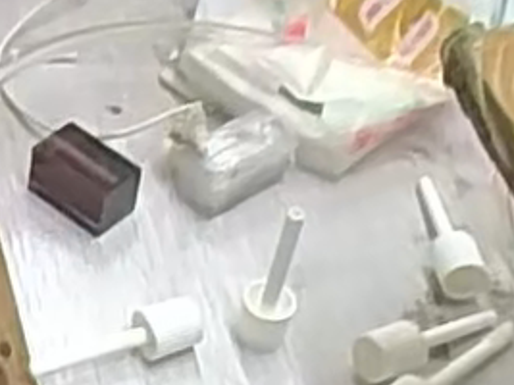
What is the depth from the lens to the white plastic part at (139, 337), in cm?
44.6
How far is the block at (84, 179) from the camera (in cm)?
49.8
